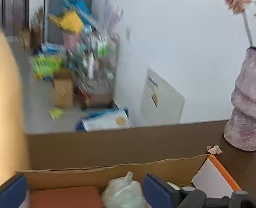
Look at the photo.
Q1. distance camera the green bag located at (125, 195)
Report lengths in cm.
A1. From where the picture was taken, the green bag located at (125, 195) is about 31.4 centimetres away.

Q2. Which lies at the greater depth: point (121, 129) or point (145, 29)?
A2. Between point (121, 129) and point (145, 29), the one lying at greater depth is point (145, 29).

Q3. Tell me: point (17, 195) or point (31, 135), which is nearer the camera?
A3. When point (17, 195) and point (31, 135) are compared by distance to the camera, the closer is point (17, 195).

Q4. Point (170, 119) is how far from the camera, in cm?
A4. Point (170, 119) sits 130.6 centimetres from the camera.

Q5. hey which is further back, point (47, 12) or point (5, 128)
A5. Seen from the camera, of point (47, 12) and point (5, 128) the further one is point (47, 12).

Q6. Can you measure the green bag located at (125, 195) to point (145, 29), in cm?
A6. The direct distance between the green bag located at (125, 195) and point (145, 29) works out to 139.8 centimetres.

